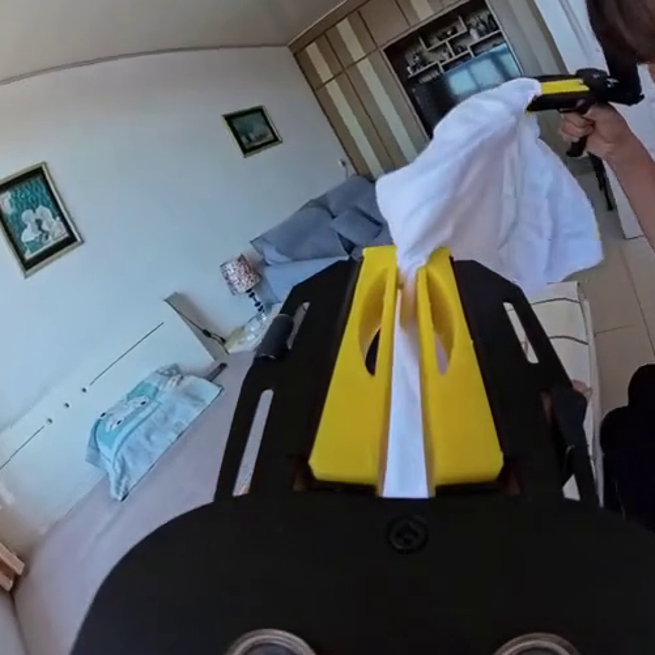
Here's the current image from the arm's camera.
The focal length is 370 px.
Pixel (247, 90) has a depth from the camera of 3.19 metres.
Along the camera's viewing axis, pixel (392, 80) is 3.41 metres out.
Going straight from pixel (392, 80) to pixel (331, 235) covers 2.01 metres.
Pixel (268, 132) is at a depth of 3.35 metres.
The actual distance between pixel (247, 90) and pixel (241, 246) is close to 1.69 metres.
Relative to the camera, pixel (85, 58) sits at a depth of 2.01 metres.
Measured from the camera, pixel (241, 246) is 2.99 metres away.
